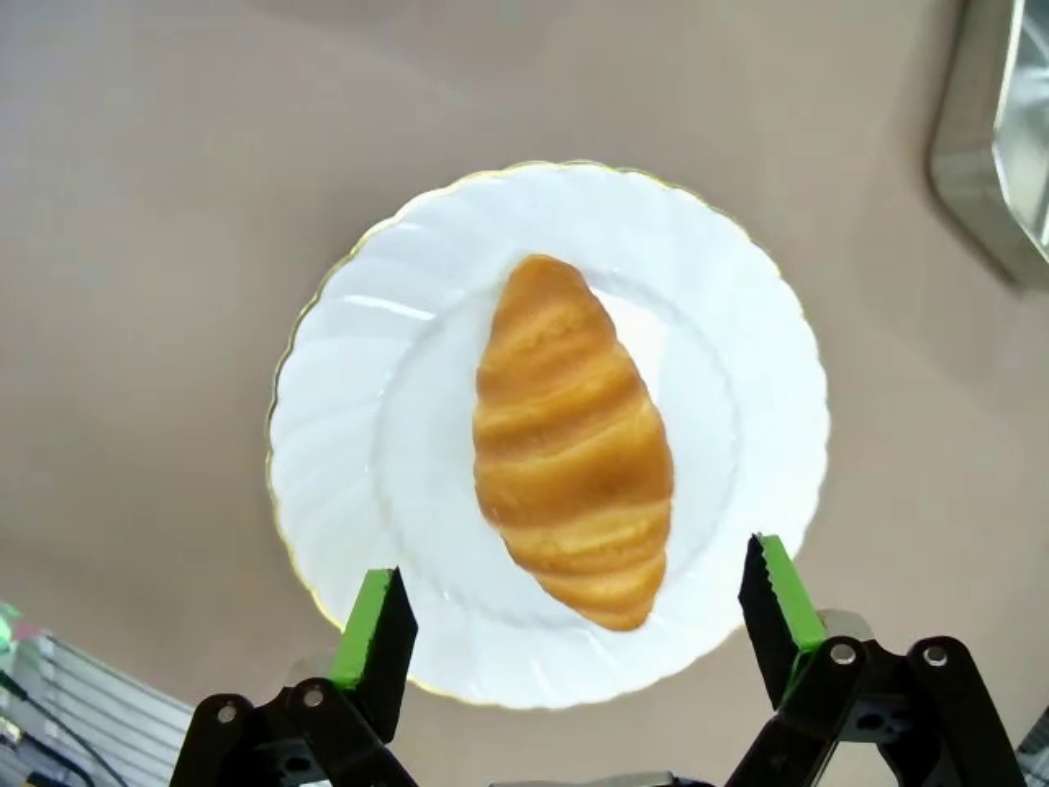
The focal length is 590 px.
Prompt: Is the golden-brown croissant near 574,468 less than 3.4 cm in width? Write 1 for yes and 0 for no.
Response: 0

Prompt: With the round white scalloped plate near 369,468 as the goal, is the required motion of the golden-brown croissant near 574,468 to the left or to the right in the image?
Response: left

